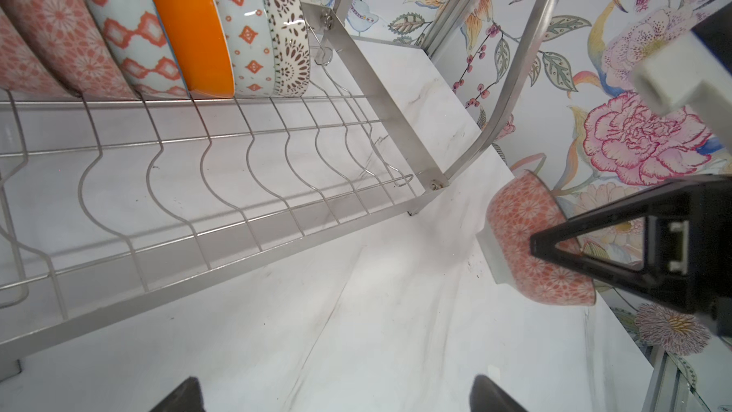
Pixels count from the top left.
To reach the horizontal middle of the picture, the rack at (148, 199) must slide right.
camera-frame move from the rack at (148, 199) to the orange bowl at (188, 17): 2.3 inches right, 4.3 inches up and 1.8 inches back
